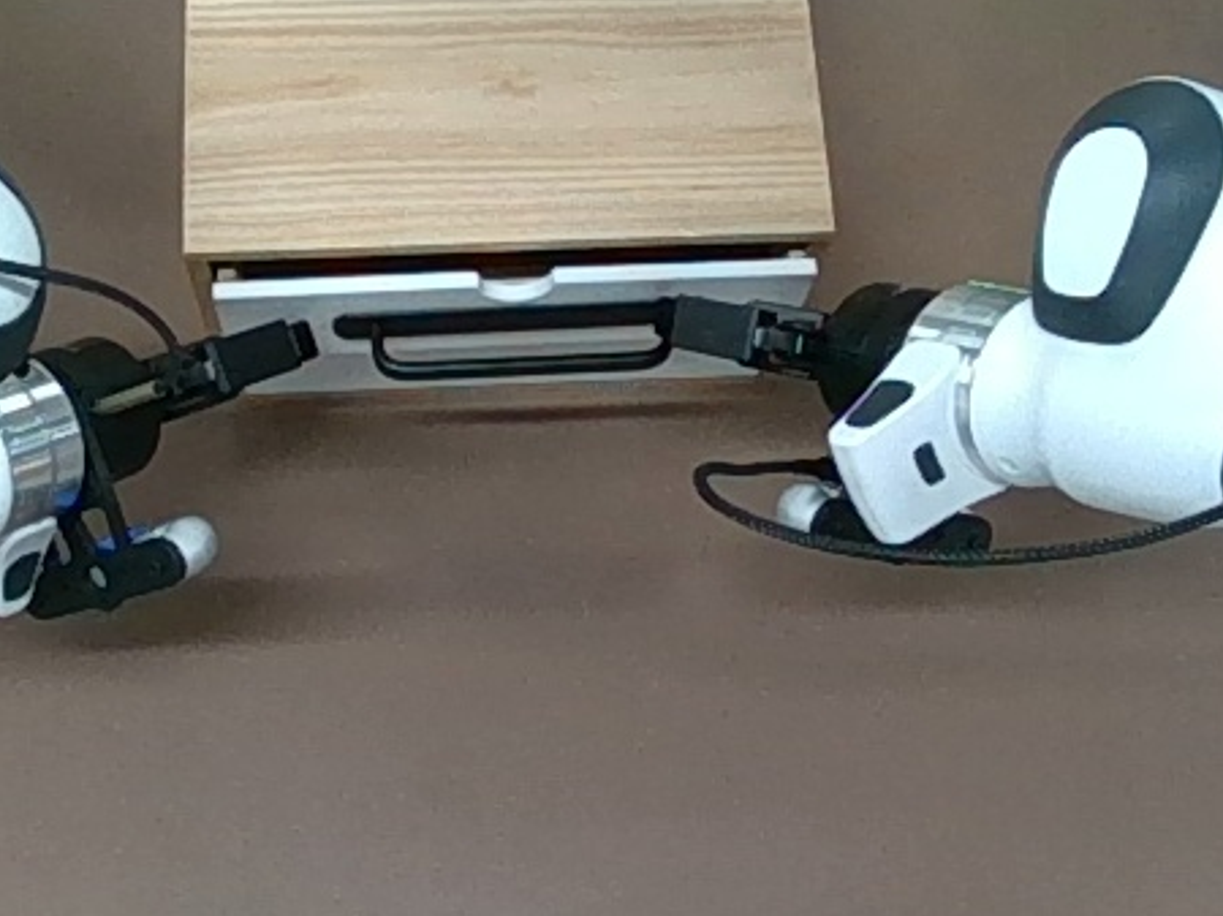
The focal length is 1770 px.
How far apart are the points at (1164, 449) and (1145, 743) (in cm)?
43.4
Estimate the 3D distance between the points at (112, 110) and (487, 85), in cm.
35.4
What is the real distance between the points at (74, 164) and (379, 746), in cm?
45.2
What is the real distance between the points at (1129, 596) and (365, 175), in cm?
54.3
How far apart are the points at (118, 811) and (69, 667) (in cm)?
9.4
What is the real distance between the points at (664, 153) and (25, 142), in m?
0.478
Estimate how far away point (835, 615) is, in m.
1.098
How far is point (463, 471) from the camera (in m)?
1.127
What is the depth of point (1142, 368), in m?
0.702
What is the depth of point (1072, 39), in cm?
122.5
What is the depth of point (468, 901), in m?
1.041
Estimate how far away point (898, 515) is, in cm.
80.2
